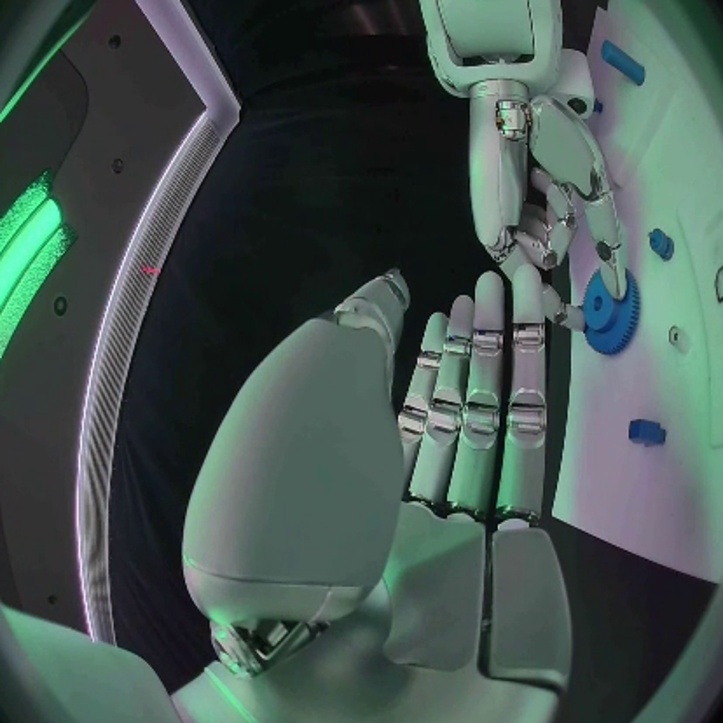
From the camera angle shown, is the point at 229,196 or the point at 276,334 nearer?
the point at 276,334

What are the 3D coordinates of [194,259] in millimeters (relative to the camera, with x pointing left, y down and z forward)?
(869, -428, 1022)

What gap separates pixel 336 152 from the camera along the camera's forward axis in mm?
942

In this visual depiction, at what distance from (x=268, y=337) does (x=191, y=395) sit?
0.413 metres

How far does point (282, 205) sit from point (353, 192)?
0.336 meters

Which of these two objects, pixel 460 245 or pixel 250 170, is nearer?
pixel 460 245

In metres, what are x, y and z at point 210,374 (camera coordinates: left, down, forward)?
(0.597, 0.041, 0.831)

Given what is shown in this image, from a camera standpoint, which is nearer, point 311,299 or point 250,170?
point 311,299

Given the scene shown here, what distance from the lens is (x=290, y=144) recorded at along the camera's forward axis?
3.463ft

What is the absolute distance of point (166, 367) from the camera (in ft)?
2.950

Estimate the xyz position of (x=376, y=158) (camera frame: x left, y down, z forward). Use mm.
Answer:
(-64, -691, 872)

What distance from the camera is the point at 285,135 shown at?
3.592 ft

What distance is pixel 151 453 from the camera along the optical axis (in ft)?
2.683

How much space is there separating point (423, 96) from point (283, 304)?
108.9 centimetres

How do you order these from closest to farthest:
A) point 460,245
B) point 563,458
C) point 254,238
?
1. point 563,458
2. point 460,245
3. point 254,238

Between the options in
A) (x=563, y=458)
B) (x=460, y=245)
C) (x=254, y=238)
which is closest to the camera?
(x=563, y=458)

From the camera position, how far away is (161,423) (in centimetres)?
83.9

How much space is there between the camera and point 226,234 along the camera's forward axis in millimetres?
1000

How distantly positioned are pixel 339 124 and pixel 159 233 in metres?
1.134

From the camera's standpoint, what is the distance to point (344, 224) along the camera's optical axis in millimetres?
830

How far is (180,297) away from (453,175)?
4.297ft

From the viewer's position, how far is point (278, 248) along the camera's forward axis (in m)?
0.885

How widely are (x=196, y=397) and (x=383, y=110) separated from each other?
1.368 metres
